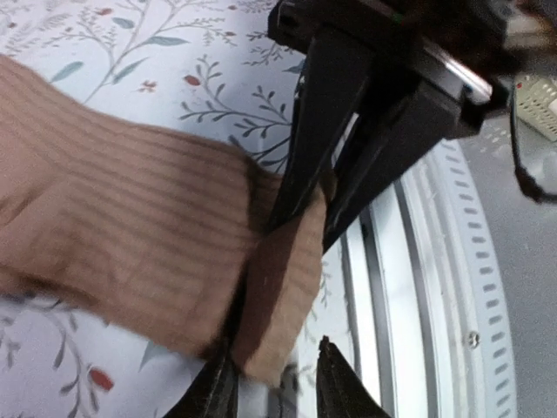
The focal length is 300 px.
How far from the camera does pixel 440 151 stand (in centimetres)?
19.6

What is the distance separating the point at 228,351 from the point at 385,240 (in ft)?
0.321

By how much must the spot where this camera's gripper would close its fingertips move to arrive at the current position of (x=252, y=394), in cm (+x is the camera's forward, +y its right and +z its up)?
(0.2, -0.9, -1.9)

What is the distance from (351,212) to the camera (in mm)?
100

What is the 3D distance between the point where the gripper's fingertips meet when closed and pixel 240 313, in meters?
0.021

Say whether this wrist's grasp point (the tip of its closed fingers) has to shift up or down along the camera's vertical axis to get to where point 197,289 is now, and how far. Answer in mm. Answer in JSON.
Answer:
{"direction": "up", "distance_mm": 21}

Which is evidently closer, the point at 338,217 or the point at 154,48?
the point at 338,217

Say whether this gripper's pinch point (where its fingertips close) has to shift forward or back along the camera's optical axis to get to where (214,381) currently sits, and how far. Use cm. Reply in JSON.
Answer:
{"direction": "back", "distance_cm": 2.6}

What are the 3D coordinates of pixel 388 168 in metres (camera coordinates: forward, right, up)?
(0.092, 0.037, 0.012)

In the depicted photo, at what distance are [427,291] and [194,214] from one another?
12.3cm

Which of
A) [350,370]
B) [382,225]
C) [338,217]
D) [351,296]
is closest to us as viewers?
[350,370]

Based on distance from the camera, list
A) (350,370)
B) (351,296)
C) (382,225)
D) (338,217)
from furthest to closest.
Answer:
(382,225) > (351,296) > (338,217) > (350,370)

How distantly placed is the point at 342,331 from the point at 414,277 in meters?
0.053

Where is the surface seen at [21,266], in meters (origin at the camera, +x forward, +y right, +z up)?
(0.077, -0.090, -0.022)

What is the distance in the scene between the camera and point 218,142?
0.136 metres

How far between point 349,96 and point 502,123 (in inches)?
12.75

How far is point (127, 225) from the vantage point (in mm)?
105

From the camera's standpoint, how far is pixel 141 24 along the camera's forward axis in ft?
0.544

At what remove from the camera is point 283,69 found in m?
0.182

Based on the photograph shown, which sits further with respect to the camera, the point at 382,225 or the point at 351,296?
the point at 382,225

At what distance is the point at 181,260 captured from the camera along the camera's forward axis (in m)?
0.107

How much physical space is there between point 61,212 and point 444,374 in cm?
19.2

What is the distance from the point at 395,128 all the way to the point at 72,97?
15.5cm

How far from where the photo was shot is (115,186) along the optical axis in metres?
0.110

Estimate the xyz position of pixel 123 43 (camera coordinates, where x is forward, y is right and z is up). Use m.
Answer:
(0.153, -0.097, 0.103)

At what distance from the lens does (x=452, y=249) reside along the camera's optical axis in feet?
0.514

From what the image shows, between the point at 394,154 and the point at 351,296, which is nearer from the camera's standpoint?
the point at 394,154
